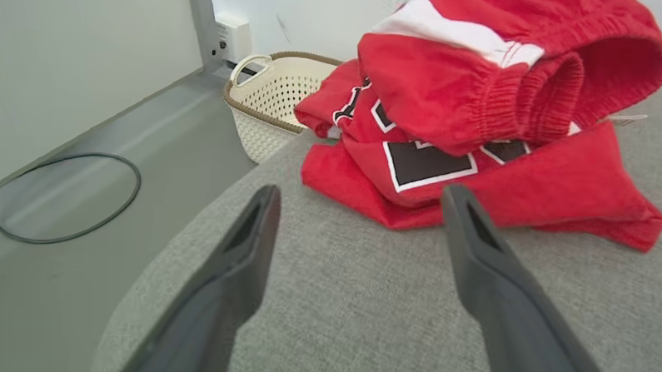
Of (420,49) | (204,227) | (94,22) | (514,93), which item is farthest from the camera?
(94,22)

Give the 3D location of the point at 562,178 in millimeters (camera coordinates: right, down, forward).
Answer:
(91, -3, 157)

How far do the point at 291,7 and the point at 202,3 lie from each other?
0.577 ft

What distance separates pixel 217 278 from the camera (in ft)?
0.265

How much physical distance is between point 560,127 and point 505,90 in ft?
0.196

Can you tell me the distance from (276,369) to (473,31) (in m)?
0.165

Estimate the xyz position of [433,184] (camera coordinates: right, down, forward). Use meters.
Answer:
(0.043, -0.001, 0.173)

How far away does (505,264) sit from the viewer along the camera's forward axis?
0.078m

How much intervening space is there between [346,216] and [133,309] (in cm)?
11.2

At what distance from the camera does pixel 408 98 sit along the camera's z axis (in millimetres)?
168

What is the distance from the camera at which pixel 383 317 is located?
178 mm

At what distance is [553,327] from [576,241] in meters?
0.148

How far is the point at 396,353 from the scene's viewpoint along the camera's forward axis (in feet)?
0.551

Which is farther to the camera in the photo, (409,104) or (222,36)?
(222,36)

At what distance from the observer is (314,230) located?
0.213m

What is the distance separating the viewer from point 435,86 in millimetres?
164

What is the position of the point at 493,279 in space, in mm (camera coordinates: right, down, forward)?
(30, 18, 77)

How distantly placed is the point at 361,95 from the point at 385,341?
0.371 ft

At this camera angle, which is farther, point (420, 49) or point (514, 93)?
point (420, 49)

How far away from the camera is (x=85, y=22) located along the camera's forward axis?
62.4cm

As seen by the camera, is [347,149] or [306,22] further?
[306,22]

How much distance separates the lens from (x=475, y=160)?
173 millimetres

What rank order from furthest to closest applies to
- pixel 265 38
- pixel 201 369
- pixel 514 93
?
pixel 265 38, pixel 514 93, pixel 201 369
